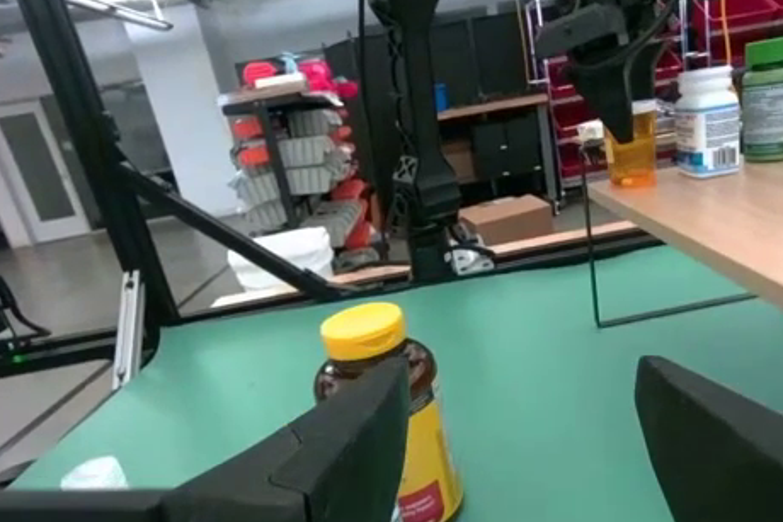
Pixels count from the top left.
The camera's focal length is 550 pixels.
<question>Give the depth of the white cap relative to the camera. [centimetres] A rough figure will do.</question>
<answer>44 cm</answer>
<question>What does the white bottle at (708, 118) measure lengthwise (centimetres)? A rough figure will do.</question>
<answer>8 cm</answer>
<question>Please determine how far apart the green-capped bottle at (777, 94) and the white bottle at (708, 118) are. [centimetres] A rough figure will do.</question>
<answer>7 cm</answer>
<question>Estimate depth: the white bottle at (708, 118). [centimetres] A rough figure will do.</question>
<answer>41 cm</answer>
